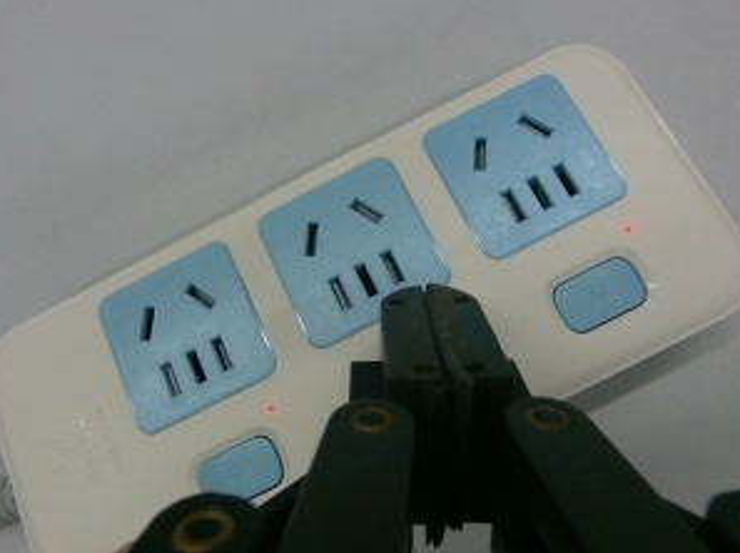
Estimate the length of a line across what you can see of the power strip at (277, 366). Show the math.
Physical span ≈ 16.4 cm
Edges: (18, 498), (686, 159)
Span in pixels = sqrt((686 - 18)^2 + (498 - 159)^2) = 749 px
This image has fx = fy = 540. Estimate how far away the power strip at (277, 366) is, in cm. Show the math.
Depth = focal length * physical span / span in pixels = 540 * 16.4 / 749 = 11.8 cm
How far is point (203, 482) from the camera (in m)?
0.114
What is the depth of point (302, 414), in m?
0.114
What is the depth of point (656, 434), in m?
0.132
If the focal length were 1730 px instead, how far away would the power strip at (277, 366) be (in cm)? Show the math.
Depth = focal length * physical span / span in pixels = 1730 * 16.4 / 749 = 37.9 cm
